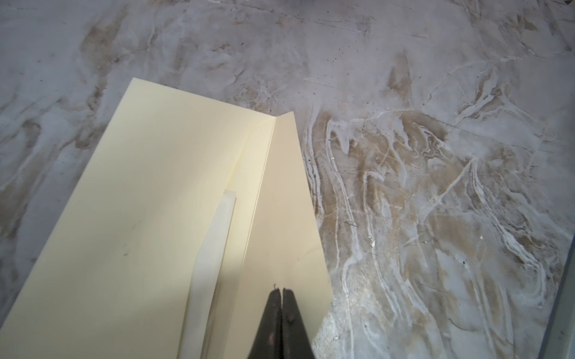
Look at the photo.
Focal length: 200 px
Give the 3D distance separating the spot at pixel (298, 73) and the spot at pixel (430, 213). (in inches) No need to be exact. approx. 6 inches
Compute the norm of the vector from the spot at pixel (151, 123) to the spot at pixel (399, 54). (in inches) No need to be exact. approx. 9 inches
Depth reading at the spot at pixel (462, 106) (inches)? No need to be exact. approx. 8 inches
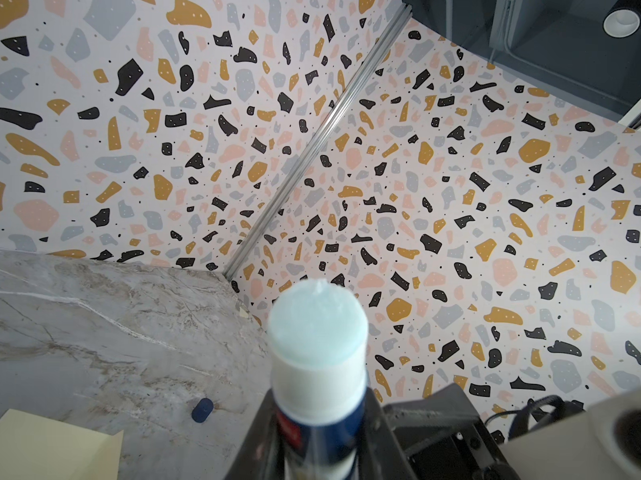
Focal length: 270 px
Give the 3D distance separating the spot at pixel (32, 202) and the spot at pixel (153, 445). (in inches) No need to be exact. approx. 17 inches
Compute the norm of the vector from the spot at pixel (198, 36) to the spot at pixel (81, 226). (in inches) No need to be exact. approx. 16 inches
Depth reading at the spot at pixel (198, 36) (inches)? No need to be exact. approx. 20 inches
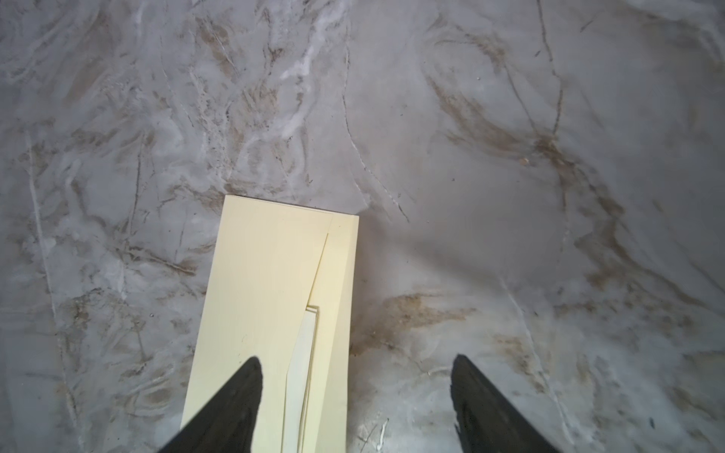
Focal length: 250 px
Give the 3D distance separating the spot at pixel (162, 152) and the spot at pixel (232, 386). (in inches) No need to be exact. approx. 9 inches
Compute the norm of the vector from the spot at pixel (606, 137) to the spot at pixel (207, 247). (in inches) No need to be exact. approx. 11 inches
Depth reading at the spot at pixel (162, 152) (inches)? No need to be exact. approx. 9 inches
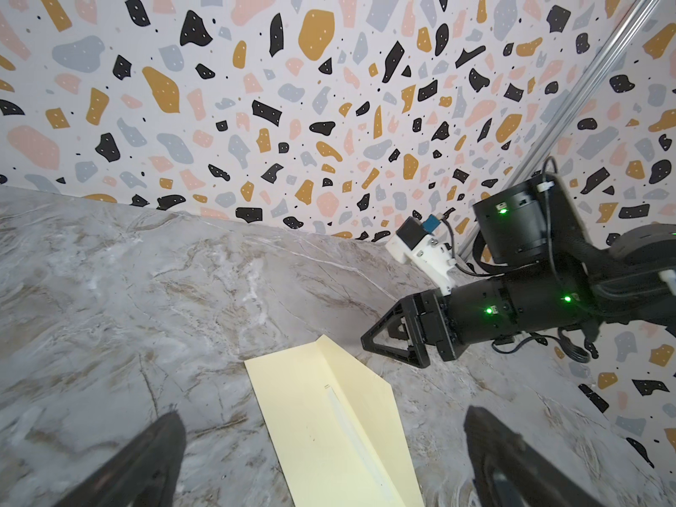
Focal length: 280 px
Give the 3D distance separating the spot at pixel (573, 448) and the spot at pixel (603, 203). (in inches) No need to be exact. approx. 19 inches
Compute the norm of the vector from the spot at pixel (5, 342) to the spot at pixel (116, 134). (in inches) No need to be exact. approx. 13 inches
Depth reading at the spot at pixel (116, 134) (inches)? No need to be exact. approx. 18 inches
